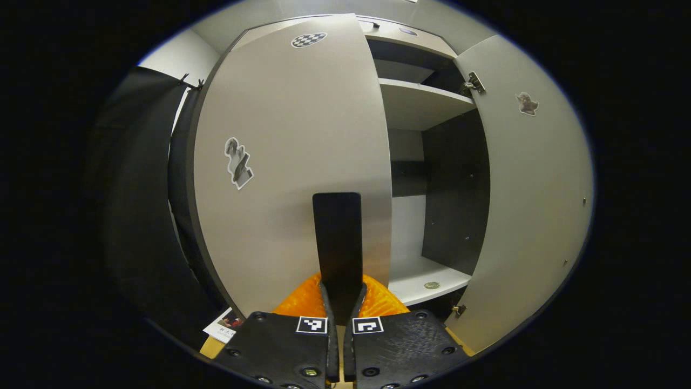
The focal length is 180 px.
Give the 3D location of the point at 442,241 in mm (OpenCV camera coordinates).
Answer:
(142, 73, 212)

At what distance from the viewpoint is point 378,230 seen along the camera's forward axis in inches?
4.17

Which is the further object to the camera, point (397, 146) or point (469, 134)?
point (397, 146)

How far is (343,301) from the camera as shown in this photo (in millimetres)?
94

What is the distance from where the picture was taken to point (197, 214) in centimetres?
8.7

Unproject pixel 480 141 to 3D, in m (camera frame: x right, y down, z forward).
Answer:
(0.136, -0.062, 0.124)

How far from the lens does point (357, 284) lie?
0.095 metres

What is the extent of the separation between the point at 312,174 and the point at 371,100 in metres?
0.068

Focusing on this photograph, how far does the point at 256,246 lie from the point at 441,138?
247 mm

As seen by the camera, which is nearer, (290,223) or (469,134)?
(290,223)

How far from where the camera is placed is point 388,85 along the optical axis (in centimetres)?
10.7

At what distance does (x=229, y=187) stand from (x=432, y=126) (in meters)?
0.258

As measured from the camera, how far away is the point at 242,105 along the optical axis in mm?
85

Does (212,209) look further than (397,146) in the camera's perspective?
No

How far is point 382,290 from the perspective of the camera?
0.094 m

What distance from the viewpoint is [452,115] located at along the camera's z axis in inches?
6.07

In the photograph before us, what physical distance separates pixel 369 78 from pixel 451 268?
0.854 feet

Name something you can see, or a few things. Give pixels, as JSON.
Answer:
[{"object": "leaflet", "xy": [224, 326]}]
